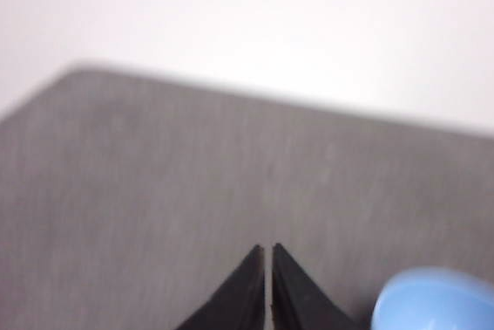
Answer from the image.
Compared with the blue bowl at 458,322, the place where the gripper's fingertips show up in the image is higher.
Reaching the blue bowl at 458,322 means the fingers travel 15.0 cm to the right, 16.0 cm down and 14.7 cm forward.
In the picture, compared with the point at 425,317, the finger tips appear higher.
